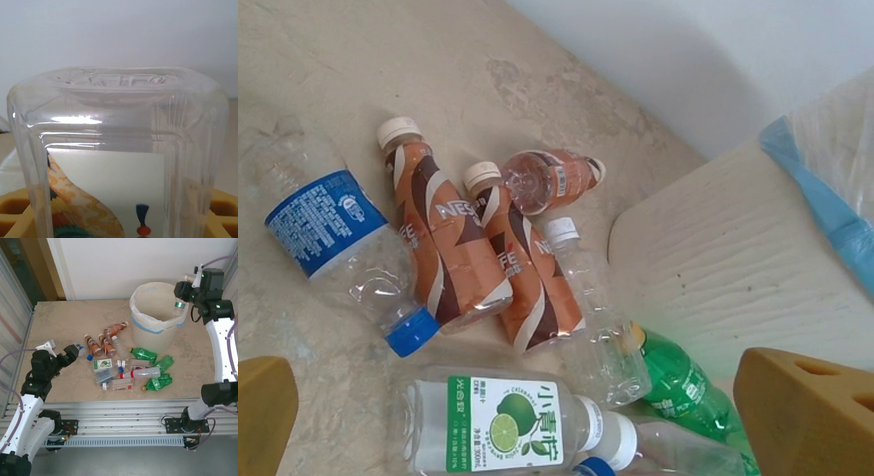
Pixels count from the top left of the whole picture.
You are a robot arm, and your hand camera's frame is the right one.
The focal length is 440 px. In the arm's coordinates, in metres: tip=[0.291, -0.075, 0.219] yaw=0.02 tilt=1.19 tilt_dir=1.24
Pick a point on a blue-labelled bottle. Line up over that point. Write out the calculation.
Blue-labelled bottle: pixel (319, 222)
Going straight down, the gripper lands at: (248, 449)
Offset right in the picture ~ -0.011 m (measured in the arm's xy plane; from this camera angle, the point appears right of the landing spot)
Offset up in the picture ~ 0.105 m
Picture right, in the arm's axes = (cos(yaw), sin(yaw)) = (cos(0.02), sin(0.02)) = (1.000, 0.020)
Picture up, in the arm's axes = (-sin(yaw), cos(yaw)) = (-0.020, 1.000)
Move = offset right * picture right + offset up * picture up = -0.011 * (1.000, 0.020) + 0.105 * (-0.020, 1.000) = (-0.013, 0.105) m
New position = tip + move = (0.291, -0.075) + (-0.013, 0.105) = (0.278, 0.030) m
Distance to move = sqrt((-0.013)**2 + 0.105**2) = 0.106 m
Lined up to begin with (within 0.02 m)? 0.106 >= 0.02, so no
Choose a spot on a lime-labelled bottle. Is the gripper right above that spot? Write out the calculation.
Lime-labelled bottle: pixel (512, 423)
Going straight down, the gripper lands at: (248, 449)
Offset right in the picture ~ 0.140 m
Offset up in the picture ~ 0.022 m
Picture right, in the arm's axes = (cos(yaw), sin(yaw)) = (cos(0.02), sin(0.02)) = (1.000, 0.020)
Picture up, in the arm's axes = (-sin(yaw), cos(yaw)) = (-0.020, 1.000)
Move = offset right * picture right + offset up * picture up = 0.140 * (1.000, 0.020) + 0.022 * (-0.020, 1.000) = (0.140, 0.025) m
New position = tip + move = (0.291, -0.075) + (0.140, 0.025) = (0.431, -0.050) m
Distance to move = sqrt(0.140**2 + 0.025**2) = 0.142 m
Lined up (within 0.02 m)? 0.142 >= 0.02, so no
